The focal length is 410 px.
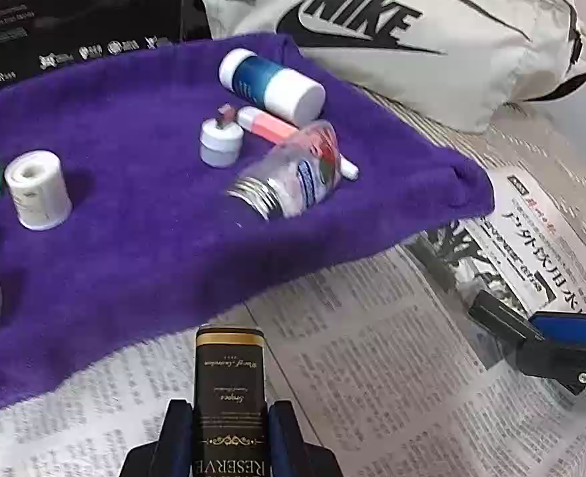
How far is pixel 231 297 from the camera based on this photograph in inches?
6.73

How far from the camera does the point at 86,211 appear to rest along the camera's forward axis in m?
0.20

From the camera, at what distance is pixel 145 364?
0.15 meters

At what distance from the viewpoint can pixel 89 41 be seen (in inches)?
12.24

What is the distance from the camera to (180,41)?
36.1 centimetres

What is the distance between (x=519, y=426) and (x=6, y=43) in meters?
0.45

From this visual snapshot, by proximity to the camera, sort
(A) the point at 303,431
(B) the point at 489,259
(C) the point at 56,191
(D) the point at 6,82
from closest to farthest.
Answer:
(A) the point at 303,431, (C) the point at 56,191, (B) the point at 489,259, (D) the point at 6,82

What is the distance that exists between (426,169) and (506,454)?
6.21 inches

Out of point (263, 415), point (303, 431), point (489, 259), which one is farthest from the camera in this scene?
point (489, 259)

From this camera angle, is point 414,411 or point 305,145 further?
point 305,145

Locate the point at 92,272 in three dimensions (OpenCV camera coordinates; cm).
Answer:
(-9.2, 1.4, 17.2)

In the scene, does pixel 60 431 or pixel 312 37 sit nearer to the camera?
pixel 60 431

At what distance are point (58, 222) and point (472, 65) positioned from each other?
33.7 cm

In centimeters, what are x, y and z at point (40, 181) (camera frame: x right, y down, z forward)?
(-11.8, -3.2, 16.8)

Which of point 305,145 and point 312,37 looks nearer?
point 305,145

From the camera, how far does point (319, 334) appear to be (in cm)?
18.0

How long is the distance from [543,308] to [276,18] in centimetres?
31.2

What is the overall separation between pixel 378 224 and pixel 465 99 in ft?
0.70

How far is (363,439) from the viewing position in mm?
149

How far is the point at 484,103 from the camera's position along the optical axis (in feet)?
1.11

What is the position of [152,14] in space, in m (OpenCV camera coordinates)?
(-0.119, -0.215, 0.325)

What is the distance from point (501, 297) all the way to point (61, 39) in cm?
39.5

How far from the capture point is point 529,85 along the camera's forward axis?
34.0 cm
